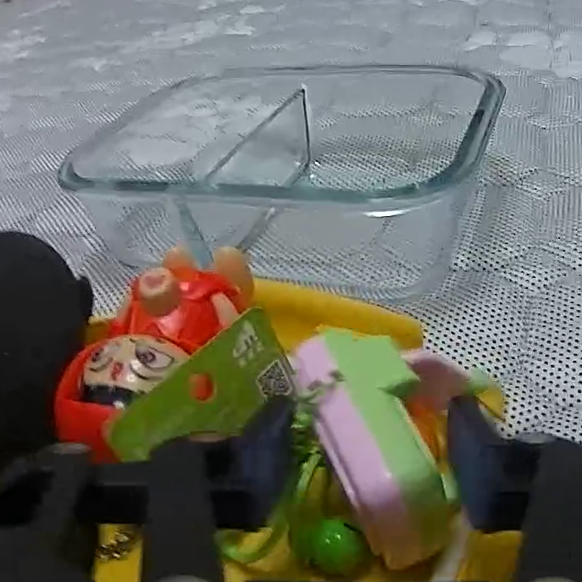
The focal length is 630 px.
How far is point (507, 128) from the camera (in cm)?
36.0
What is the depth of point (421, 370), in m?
0.154
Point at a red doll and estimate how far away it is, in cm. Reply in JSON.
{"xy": [189, 302], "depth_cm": 18.7}
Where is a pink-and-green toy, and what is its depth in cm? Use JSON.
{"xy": [384, 437], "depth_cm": 13.5}
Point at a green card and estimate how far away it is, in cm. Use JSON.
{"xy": [214, 378], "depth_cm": 16.4}
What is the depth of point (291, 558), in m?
0.157
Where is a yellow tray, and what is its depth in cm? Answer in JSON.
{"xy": [333, 306], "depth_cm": 22.1}
